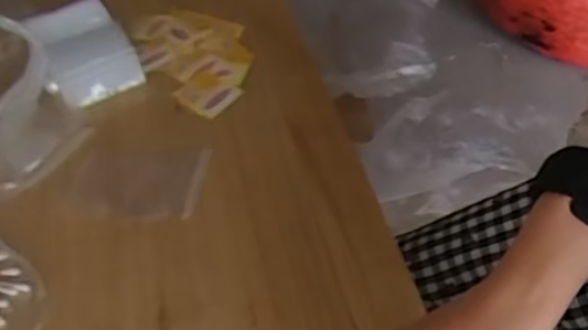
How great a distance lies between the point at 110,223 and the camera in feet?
1.678

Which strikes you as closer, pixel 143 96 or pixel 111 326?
pixel 111 326

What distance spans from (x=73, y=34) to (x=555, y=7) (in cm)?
91.6

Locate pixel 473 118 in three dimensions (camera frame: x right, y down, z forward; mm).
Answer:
(280, -73, 1000)

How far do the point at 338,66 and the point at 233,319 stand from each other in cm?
95.0

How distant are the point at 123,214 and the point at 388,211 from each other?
0.520 metres

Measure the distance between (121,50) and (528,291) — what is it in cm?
46.7

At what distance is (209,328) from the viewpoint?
42.9 cm

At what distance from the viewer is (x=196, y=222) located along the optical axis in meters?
0.499

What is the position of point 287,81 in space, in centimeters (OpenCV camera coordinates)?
(-0.3, -7.5, 60.7)

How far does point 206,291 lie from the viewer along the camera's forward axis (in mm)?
450

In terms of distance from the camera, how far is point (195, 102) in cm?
59.1

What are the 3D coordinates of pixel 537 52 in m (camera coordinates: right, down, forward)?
(0.518, -0.241, 1.349)

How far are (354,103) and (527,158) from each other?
35.3 centimetres

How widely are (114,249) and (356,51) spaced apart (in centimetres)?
94.1

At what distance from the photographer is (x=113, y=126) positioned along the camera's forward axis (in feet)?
1.947

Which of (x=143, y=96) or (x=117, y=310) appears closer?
(x=117, y=310)

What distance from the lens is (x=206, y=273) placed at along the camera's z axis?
460 mm

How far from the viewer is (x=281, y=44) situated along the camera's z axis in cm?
63.5

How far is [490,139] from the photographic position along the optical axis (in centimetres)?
103.1
